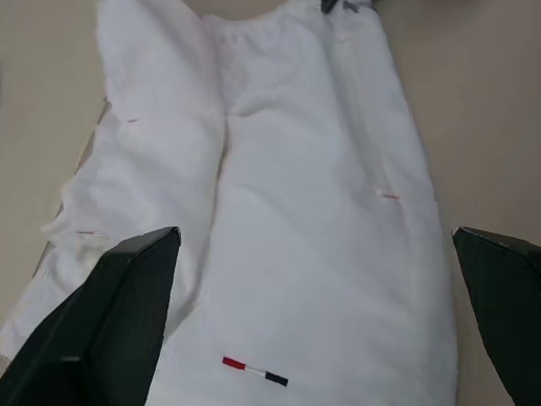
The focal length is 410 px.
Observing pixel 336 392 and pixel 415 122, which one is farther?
pixel 415 122

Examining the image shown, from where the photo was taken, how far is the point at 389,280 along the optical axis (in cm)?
20.5

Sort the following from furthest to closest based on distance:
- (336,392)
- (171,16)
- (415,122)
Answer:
(171,16) → (415,122) → (336,392)

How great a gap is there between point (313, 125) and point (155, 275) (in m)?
0.199

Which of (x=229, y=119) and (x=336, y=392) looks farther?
(x=229, y=119)

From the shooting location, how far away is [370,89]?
0.263 m

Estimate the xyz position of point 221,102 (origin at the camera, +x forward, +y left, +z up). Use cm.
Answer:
(30.4, 3.6, 7.3)

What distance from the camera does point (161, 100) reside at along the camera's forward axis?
301 millimetres

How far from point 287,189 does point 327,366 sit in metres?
0.104

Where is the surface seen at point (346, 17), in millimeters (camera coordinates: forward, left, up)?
(298, -54, 132)

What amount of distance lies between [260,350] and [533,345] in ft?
0.541

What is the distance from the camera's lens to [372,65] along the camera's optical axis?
0.271 meters

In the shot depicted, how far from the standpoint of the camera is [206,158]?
0.288 metres

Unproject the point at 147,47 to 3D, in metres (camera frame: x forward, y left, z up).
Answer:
(0.295, 0.086, 0.108)

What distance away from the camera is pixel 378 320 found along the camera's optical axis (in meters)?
0.199

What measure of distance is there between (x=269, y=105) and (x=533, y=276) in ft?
0.771

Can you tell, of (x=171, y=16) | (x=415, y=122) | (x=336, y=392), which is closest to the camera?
(x=336, y=392)

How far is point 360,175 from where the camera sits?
24.0 centimetres

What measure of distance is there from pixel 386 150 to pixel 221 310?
13.3 centimetres

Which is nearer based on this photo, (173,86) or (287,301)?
(287,301)

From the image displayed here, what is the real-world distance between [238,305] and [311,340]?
0.049m

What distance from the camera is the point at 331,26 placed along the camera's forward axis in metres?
0.302

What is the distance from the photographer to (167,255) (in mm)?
98
